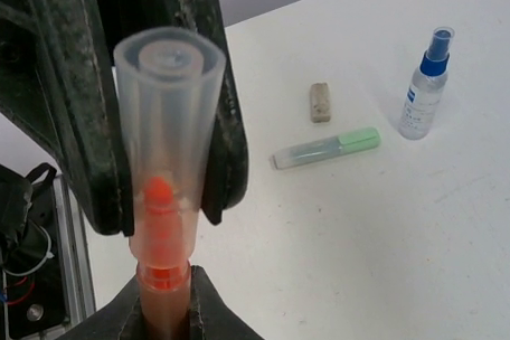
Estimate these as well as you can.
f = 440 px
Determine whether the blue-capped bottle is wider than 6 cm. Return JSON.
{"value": false}
